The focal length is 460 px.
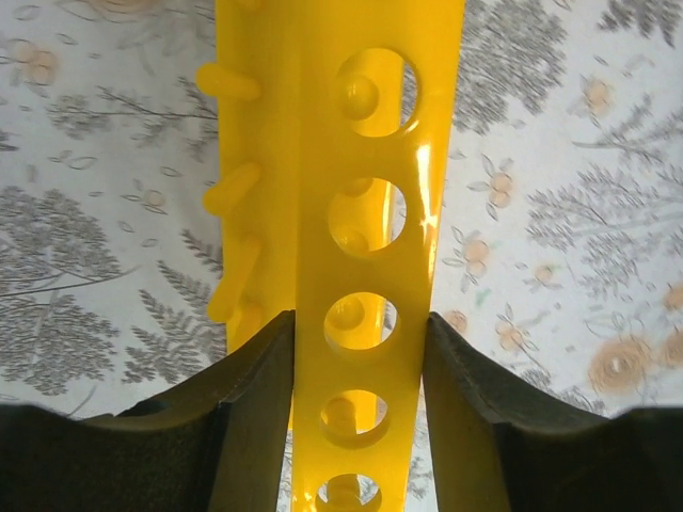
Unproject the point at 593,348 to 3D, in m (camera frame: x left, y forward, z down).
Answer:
(-0.150, 0.263, 0.055)

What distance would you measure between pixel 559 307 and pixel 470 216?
0.262 ft

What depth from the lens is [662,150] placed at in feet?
0.737

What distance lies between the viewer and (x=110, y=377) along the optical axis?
0.784 ft

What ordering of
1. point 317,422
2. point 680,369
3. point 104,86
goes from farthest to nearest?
point 680,369, point 104,86, point 317,422

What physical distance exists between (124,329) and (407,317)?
16.1 centimetres

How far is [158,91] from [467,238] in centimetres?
15.7

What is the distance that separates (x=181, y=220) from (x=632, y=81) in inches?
8.78

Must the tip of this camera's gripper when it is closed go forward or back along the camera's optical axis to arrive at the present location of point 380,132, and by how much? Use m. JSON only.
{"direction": "back", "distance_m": 0.025}

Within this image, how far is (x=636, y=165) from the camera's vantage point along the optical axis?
0.741 feet

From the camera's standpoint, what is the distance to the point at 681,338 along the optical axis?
0.874ft

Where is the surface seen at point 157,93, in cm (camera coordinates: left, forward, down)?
(7.7, 19.6, -6.8)

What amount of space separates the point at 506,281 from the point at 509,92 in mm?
96

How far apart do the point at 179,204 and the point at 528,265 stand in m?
0.178

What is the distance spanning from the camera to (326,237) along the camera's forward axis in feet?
0.403

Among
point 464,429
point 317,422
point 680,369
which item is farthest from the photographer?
point 680,369

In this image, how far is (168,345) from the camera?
23.6cm

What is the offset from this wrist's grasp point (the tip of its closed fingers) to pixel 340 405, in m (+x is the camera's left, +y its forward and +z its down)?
(0.006, 0.004, 0.030)

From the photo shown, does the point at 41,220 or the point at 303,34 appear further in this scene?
the point at 41,220

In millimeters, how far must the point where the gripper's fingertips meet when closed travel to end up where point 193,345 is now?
123

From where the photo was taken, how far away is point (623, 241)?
240 mm

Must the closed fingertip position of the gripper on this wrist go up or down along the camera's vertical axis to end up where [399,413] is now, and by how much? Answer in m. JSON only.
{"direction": "down", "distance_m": 0.029}

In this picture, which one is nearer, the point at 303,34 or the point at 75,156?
the point at 303,34

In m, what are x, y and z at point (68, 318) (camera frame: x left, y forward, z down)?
(0.131, 0.226, 0.030)

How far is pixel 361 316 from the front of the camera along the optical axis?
6.15 inches

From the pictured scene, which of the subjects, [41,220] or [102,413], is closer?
[41,220]

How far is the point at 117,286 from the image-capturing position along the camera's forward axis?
0.223 metres
